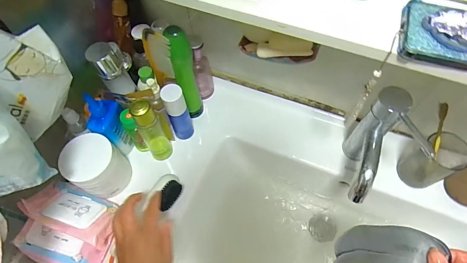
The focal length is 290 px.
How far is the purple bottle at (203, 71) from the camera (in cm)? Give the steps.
Edge pixels: (192, 34), (208, 98)
Actual span ~ 13.7 cm
Span in pixels = sqrt((208 - 192)**2 + (98 - 34)**2) = 66 px
Depth = focal length * actual span / span in pixels = 290 * 13.7 / 66 = 60.2 cm
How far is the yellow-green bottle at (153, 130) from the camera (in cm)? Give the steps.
Edge pixels: (135, 100), (166, 159)
Actual span ~ 12.1 cm
Span in pixels = sqrt((166 - 135)**2 + (159 - 100)**2) = 67 px
Depth = focal length * actual span / span in pixels = 290 * 12.1 / 67 = 52.4 cm
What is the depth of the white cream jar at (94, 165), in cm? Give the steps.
Edge pixels: (68, 142), (121, 191)
Actual span ~ 13.4 cm
Span in pixels = sqrt((121 - 68)**2 + (191 - 142)**2) = 72 px
Depth = focal length * actual span / span in pixels = 290 * 13.4 / 72 = 54.0 cm
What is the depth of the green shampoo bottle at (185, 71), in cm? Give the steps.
Edge pixels: (172, 25), (197, 116)
Actual span ~ 18.0 cm
Span in pixels = sqrt((197 - 172)**2 + (116 - 25)**2) = 94 px
Depth = focal length * actual span / span in pixels = 290 * 18.0 / 94 = 55.5 cm
